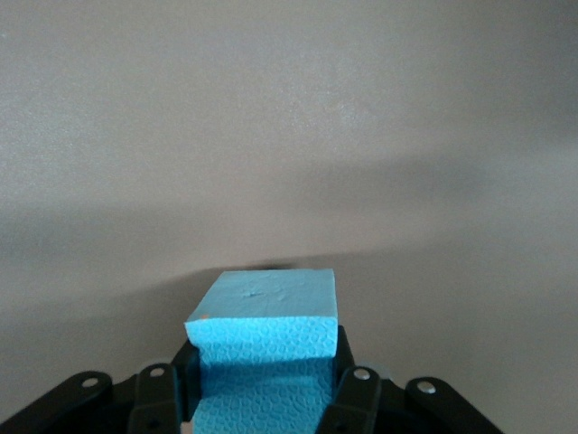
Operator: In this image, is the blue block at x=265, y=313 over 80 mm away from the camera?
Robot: Yes.
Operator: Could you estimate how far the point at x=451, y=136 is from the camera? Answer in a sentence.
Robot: Seen from the camera, the point at x=451, y=136 lies at a depth of 227 mm.
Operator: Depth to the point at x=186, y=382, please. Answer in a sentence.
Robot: The point at x=186, y=382 sits 121 mm from the camera.
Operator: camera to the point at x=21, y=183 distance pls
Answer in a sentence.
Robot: The range from the camera to the point at x=21, y=183 is 188 mm.
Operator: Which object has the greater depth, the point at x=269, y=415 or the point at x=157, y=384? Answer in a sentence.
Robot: Looking at the point at x=269, y=415 and the point at x=157, y=384, the one further back is the point at x=269, y=415.
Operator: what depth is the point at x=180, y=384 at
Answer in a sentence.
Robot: The distance between the camera and the point at x=180, y=384 comes out to 116 mm.
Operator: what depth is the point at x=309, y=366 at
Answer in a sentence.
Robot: The point at x=309, y=366 lies at roughly 132 mm from the camera.
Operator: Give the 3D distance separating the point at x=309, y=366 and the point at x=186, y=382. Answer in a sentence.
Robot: The segment joining the point at x=309, y=366 and the point at x=186, y=382 has a length of 45 mm.
